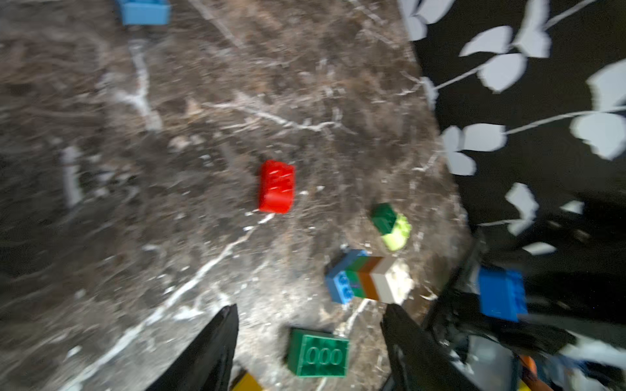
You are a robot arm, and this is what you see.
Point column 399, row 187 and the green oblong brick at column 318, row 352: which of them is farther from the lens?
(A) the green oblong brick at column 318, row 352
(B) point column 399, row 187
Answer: (B) point column 399, row 187
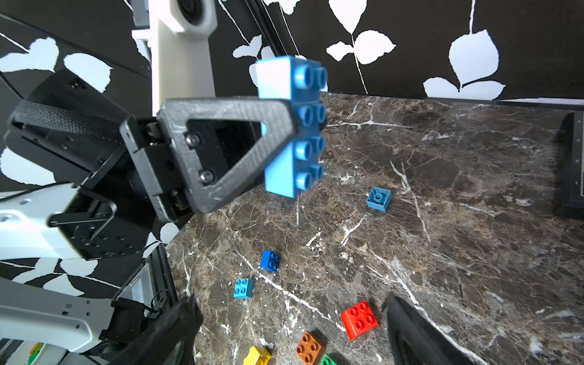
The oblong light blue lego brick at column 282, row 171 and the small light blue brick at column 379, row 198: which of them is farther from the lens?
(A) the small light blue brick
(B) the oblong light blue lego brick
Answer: (A) the small light blue brick
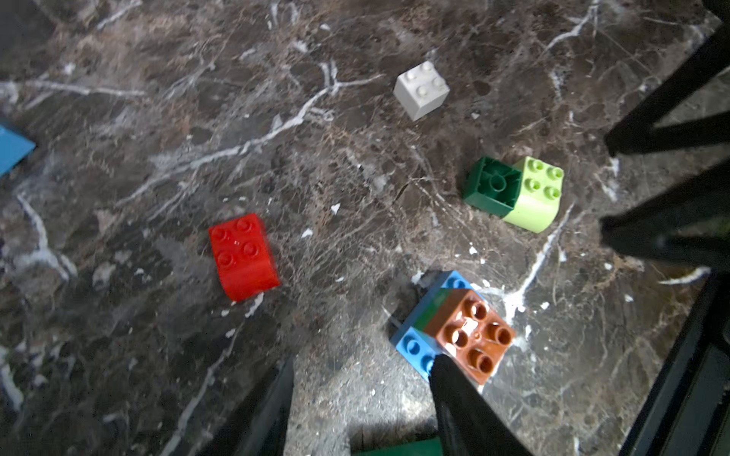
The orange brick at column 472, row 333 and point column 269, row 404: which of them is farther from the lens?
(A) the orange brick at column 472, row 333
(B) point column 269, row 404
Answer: (A) the orange brick at column 472, row 333
